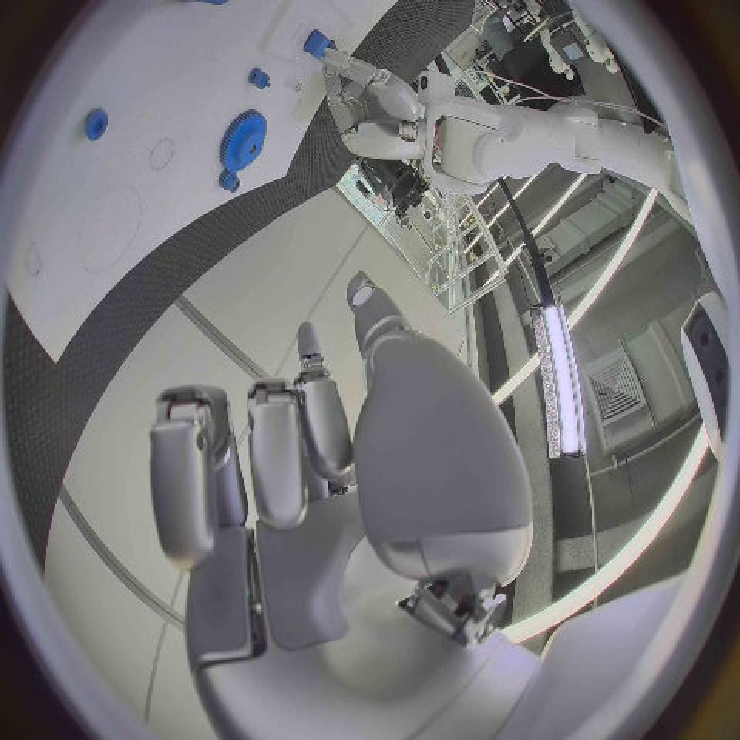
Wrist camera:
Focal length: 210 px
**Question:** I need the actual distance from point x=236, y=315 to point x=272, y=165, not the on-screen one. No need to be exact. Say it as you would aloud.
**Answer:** eight hundred twenty-four millimetres

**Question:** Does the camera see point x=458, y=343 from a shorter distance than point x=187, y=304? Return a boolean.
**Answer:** false

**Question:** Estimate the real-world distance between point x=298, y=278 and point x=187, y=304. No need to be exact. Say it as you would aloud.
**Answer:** five hundred ninety-one millimetres

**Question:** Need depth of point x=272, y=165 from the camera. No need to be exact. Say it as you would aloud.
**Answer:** two hundred forty-eight millimetres

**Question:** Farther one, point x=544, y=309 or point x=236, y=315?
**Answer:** point x=236, y=315

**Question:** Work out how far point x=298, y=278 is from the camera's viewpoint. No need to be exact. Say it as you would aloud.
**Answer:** nine hundred seventy-two millimetres

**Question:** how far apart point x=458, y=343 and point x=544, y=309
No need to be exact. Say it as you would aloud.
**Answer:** eight hundred one millimetres

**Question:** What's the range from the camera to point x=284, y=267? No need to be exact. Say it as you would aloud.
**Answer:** nine hundred forty-four millimetres

